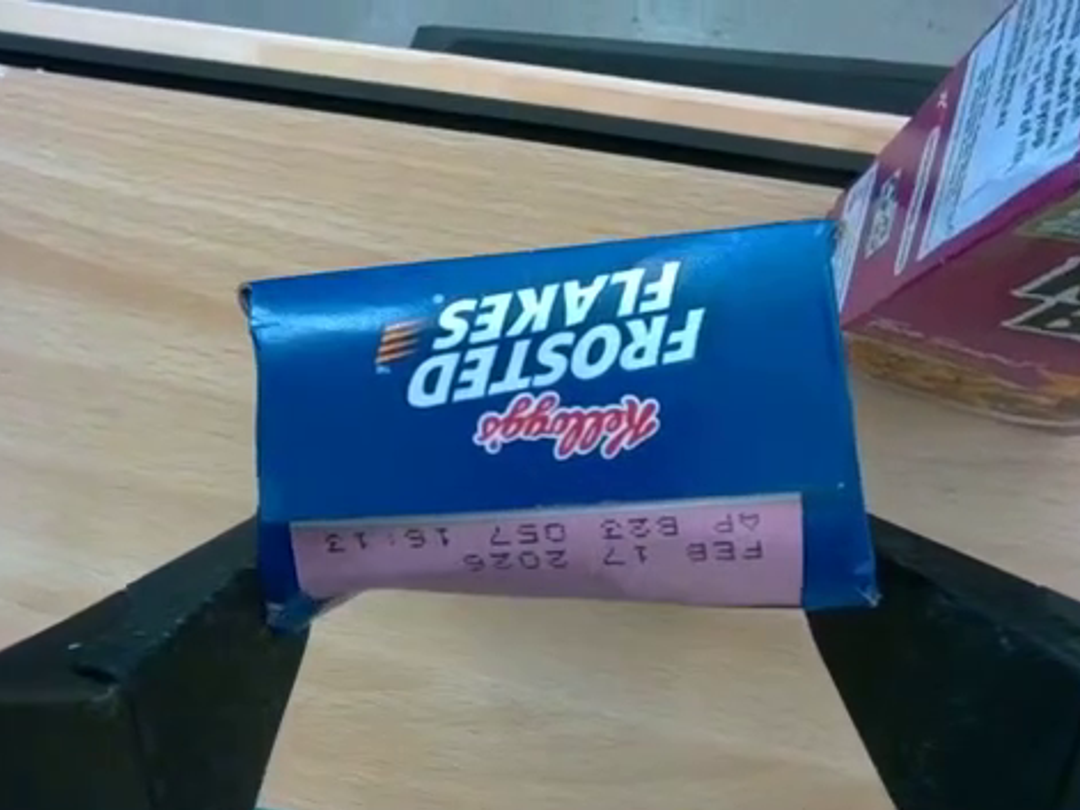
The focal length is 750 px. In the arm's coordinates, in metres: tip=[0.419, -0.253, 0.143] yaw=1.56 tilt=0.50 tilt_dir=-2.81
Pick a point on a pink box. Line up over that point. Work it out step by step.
Pink box: pixel (1060, 230)
Spot straight below the gripper: (574, 542)
Error right in the image: about 0.063 m
Error up in the image: about 0.041 m
Image right, in the arm's axes = (cos(yaw), sin(yaw)) = (cos(1.56), sin(1.56)) = (0.011, 1.000)
Image up, in the arm's axes = (-sin(yaw), cos(yaw)) = (-1.000, 0.011)
Move = error right * image right + error up * image up = 0.063 * (0.011, 1.000) + 0.041 * (-1.000, 0.011) = (-0.040, 0.063) m
Target = tip + move = (0.419, -0.253) + (-0.040, 0.063) = (0.379, -0.190) m
Distance to move = sqrt((-0.040)^2 + 0.063^2) = 0.075 m
Lined up before moving (within 0.02 m)? 0.075 >= 0.02, so no
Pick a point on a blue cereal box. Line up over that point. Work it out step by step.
Blue cereal box: pixel (549, 437)
Spot straight below the gripper: (574, 542)
Error right in the image: about 0.001 m
Error up in the image: about 0.012 m
Image right, in the arm's axes = (cos(yaw), sin(yaw)) = (cos(1.56), sin(1.56)) = (0.011, 1.000)
Image up, in the arm's axes = (-sin(yaw), cos(yaw)) = (-1.000, 0.011)
Move = error right * image right + error up * image up = 0.001 * (0.011, 1.000) + 0.012 * (-1.000, 0.011) = (-0.012, 0.001) m
Target = tip + move = (0.419, -0.253) + (-0.012, 0.001) = (0.407, -0.252) m
Distance to move = sqrt((-0.012)^2 + 0.001^2) = 0.012 m
Lined up before moving (within 0.02 m)? 0.012 < 0.02, so yes
